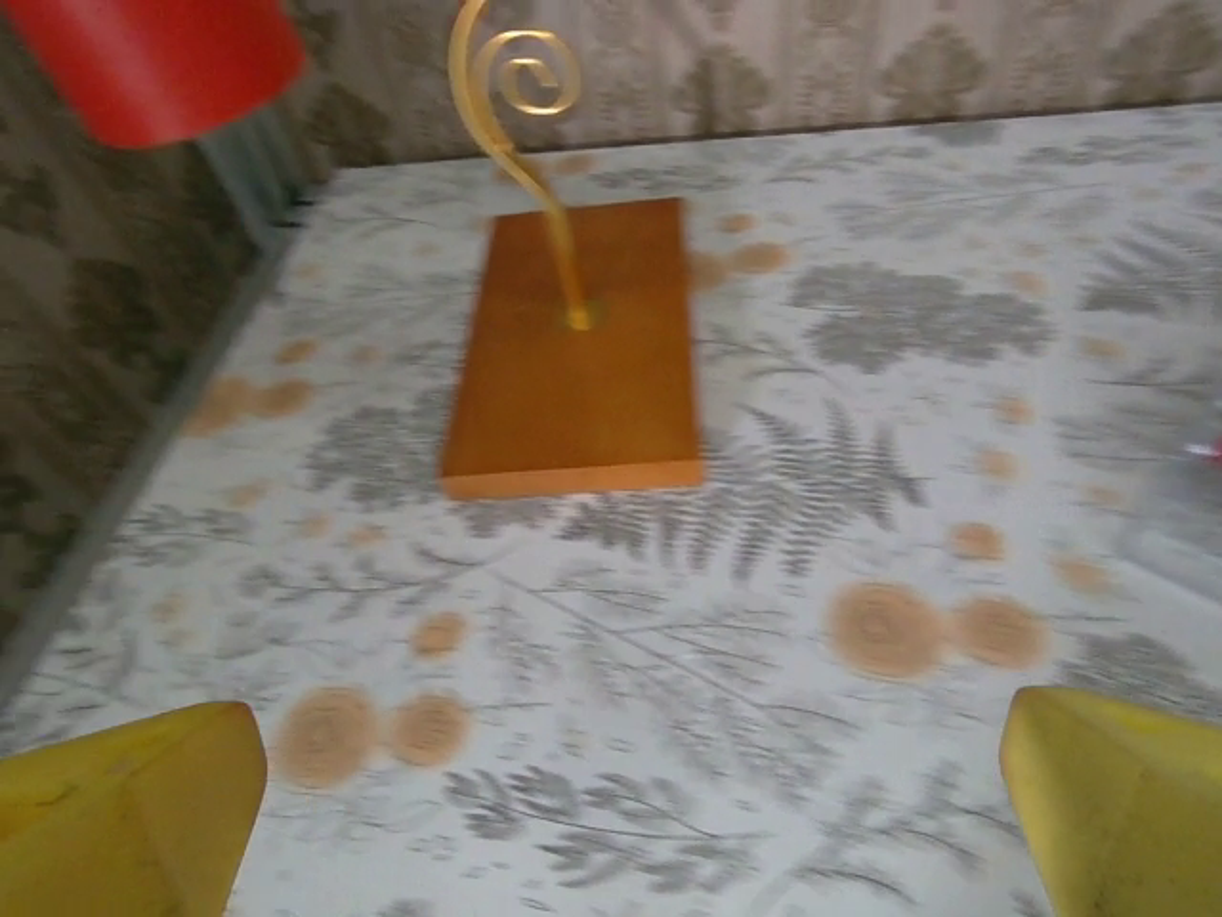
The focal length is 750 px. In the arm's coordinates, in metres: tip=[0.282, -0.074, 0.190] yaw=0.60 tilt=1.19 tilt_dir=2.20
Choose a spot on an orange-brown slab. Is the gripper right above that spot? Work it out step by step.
Orange-brown slab: at (562, 409)
Going straight down, the gripper lands: below the picture
Error right in the picture ~ -0.043 m
Error up in the picture ~ 0.217 m
Picture right, in the arm's axes = (cos(yaw), sin(yaw)) = (cos(0.60), sin(0.60)) = (0.825, 0.565)
Picture up, in the arm's axes = (-sin(yaw), cos(yaw)) = (-0.565, 0.825)
Move = error right * picture right + error up * picture up = -0.043 * (0.825, 0.565) + 0.217 * (-0.565, 0.825) = (-0.158, 0.155) m
Target = tip + move = (0.282, -0.074) + (-0.158, 0.155) = (0.124, 0.081) m
Distance to move = sqrt((-0.158)**2 + 0.155**2) = 0.221 m
Lined up (within 0.02 m)? 0.221 >= 0.02, so no
